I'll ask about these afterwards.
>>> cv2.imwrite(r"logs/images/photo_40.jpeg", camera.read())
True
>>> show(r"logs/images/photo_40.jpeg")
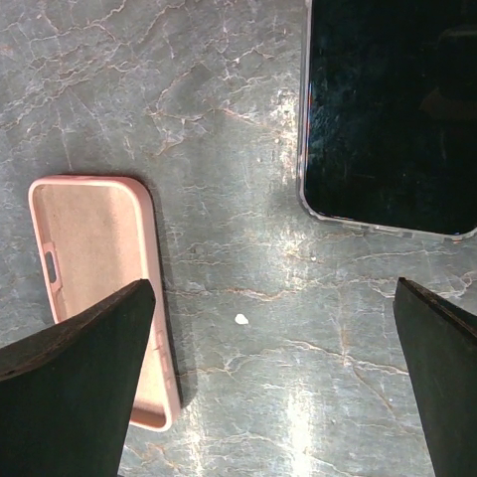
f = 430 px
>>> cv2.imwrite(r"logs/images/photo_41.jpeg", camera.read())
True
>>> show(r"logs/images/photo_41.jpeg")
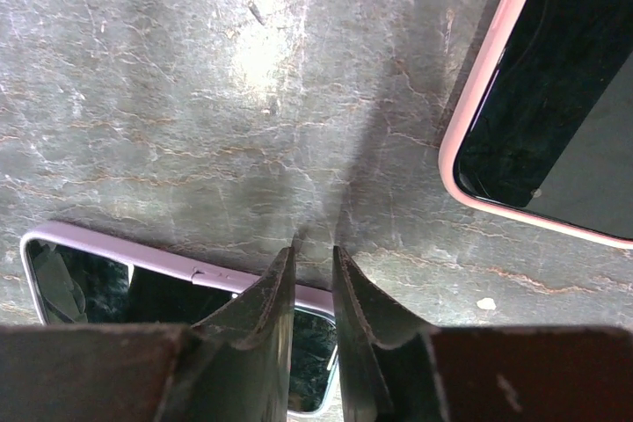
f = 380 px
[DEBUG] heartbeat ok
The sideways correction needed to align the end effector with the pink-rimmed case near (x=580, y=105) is 0.072m to the right.
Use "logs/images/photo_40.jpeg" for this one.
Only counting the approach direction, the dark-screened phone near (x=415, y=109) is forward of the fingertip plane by 0.049m.
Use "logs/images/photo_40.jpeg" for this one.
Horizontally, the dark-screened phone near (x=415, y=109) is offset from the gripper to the right.
